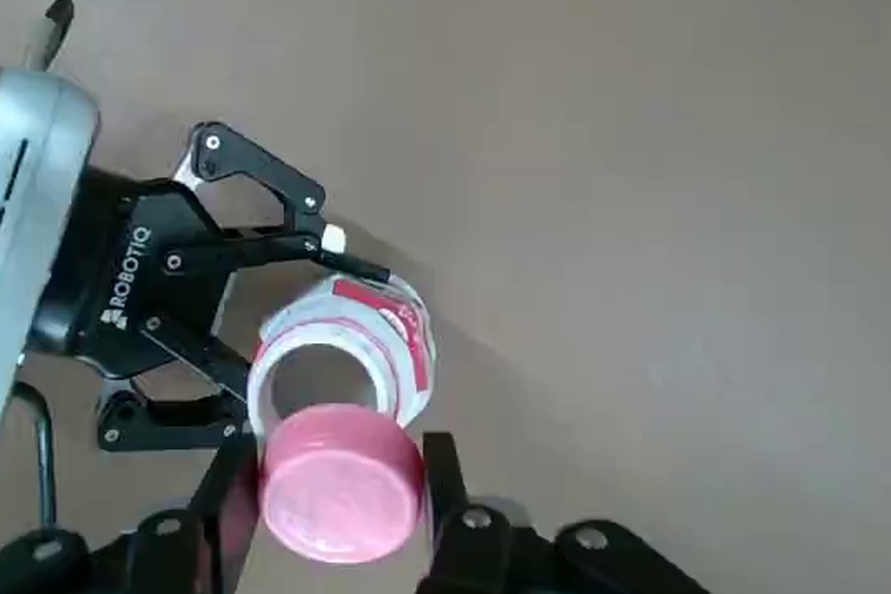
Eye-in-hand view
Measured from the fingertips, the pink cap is 0.9 inches away.
